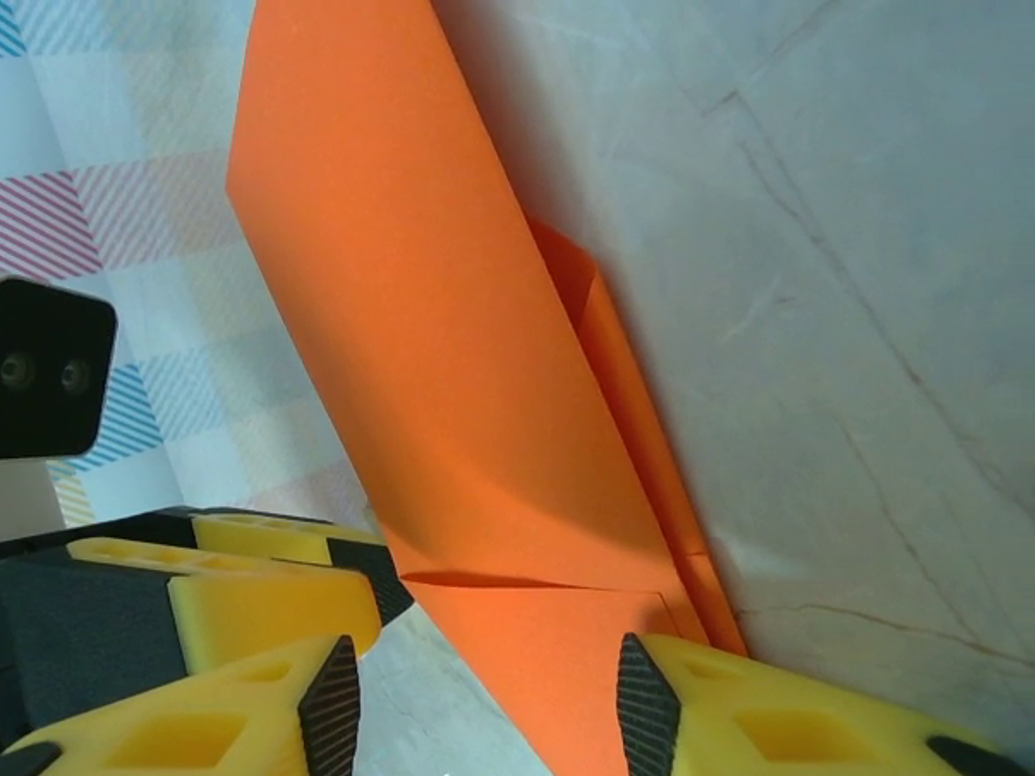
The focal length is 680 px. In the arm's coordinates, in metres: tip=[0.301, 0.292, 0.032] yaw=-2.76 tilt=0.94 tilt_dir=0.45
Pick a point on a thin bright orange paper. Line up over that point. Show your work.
Thin bright orange paper: at (457, 330)
Spot straight below the gripper: (590, 606)
Offset right in the image ≈ -0.031 m
Offset up in the image ≈ 0.035 m
Image right, in the arm's axes = (cos(yaw), sin(yaw)) = (cos(-2.76), sin(-2.76)) = (-0.928, -0.372)
Image up, in the arm's axes = (-sin(yaw), cos(yaw)) = (0.372, -0.928)
Move = offset right × image right + offset up × image up = -0.031 × (-0.928, -0.372) + 0.035 × (0.372, -0.928) = (0.042, -0.021) m
New position = tip + move = (0.301, 0.292) + (0.042, -0.021) = (0.343, 0.271) m
Distance to move = √(0.042² + (-0.021)²) = 0.047 m
Lined up already (within 0.02 m)? 0.047 ≥ 0.02, so no
